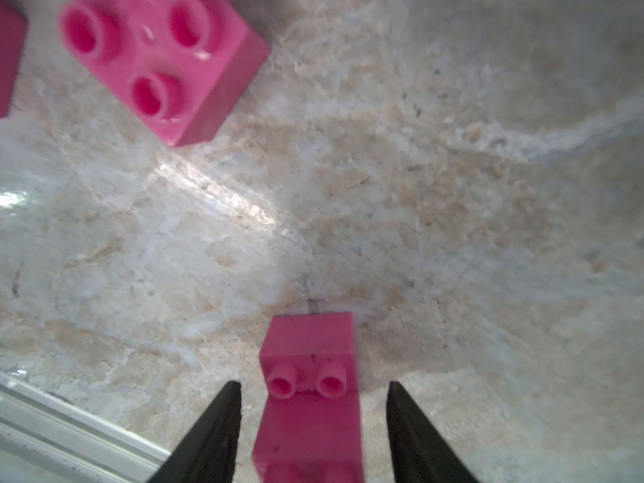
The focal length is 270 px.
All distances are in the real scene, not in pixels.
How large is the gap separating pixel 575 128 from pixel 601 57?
0.58 inches

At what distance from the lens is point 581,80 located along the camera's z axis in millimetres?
69

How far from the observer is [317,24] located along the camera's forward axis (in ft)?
0.229

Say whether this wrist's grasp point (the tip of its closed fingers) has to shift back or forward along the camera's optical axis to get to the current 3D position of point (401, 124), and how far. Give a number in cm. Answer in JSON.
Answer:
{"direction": "back", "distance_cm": 1.9}

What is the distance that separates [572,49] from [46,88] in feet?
0.481

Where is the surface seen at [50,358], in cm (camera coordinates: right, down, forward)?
(-13.1, 5.3, 12.9)

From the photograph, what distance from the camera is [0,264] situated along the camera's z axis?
0.362ft

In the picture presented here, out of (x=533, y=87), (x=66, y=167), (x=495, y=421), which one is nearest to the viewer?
(x=533, y=87)

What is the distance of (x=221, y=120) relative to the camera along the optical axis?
7.7cm

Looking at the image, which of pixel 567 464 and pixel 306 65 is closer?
pixel 306 65

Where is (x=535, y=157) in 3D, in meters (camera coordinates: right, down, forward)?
(0.059, -0.022, 0.076)

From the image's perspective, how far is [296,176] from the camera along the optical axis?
8.5 cm

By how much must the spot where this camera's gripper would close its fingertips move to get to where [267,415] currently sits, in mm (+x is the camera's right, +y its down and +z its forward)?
(-17, 0, -11)

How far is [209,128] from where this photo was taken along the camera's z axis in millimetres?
74

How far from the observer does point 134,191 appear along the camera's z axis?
0.302 feet

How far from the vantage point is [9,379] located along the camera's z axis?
13.9 cm

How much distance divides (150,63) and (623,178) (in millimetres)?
124

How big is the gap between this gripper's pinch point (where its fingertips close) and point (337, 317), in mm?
26

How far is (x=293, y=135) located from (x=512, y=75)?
59 millimetres

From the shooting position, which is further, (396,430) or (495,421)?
(495,421)

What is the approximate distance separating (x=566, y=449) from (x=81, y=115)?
217mm

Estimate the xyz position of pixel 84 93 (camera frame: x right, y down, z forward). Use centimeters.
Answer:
(-7.2, -4.2, 8.2)

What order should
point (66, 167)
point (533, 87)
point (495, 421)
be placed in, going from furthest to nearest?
1. point (495, 421)
2. point (66, 167)
3. point (533, 87)

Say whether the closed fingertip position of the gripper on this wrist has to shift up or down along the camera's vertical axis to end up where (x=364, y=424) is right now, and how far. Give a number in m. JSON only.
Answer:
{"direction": "down", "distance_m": 0.027}

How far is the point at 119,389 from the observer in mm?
132

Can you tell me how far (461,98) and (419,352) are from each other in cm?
8.2
